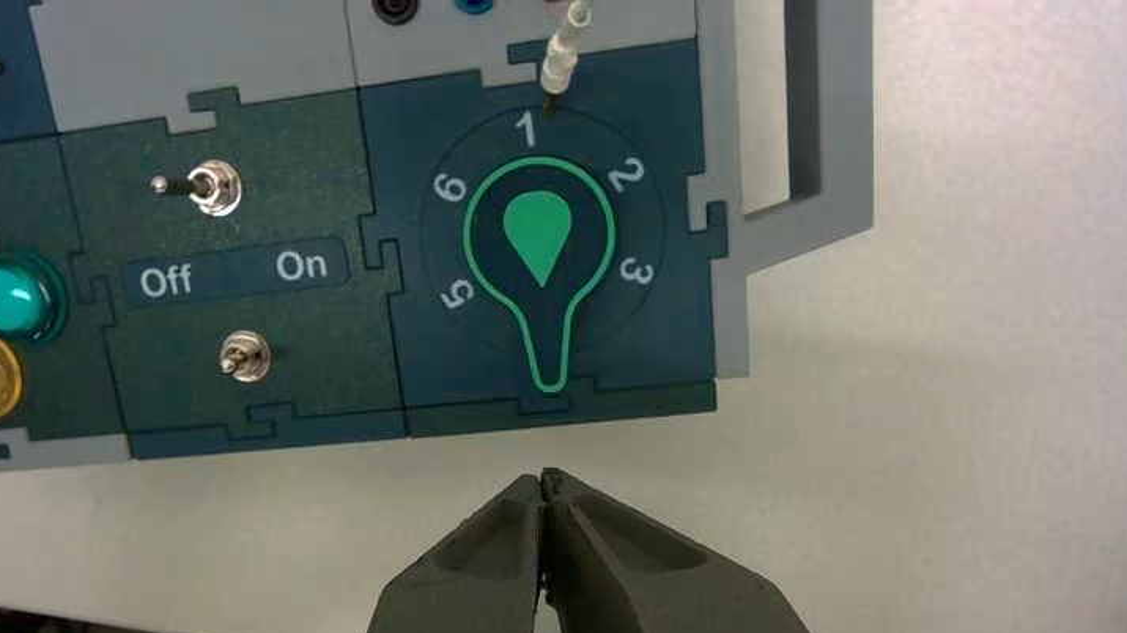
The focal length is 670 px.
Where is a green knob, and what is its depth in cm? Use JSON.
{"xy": [540, 276], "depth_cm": 18.5}
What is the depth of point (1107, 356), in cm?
28.1
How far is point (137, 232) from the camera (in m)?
0.215
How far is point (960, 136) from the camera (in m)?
0.267
